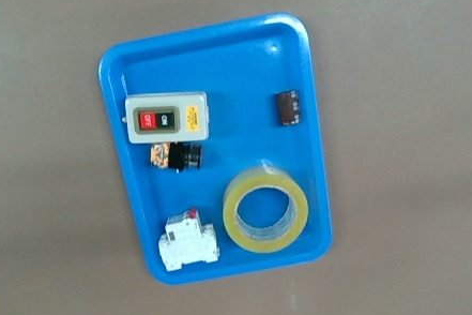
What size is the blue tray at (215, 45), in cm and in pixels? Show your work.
True size: about 32.9 cm
Edges: (198, 29), (242, 272)
Size in the image = sqrt((242 - 198)^2 + (272 - 29)^2) = 247 px
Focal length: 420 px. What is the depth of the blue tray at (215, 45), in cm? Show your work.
Distance from the camera = focal length * true size / size in the image = 420 * 32.9 / 247 = 55.9 cm
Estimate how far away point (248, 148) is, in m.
0.571
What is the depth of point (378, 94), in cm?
55.1
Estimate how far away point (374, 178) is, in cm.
58.5
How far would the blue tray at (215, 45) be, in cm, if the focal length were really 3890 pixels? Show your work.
Distance from the camera = focal length * true size / size in the image = 3890 * 32.9 / 247 = 518.1 cm
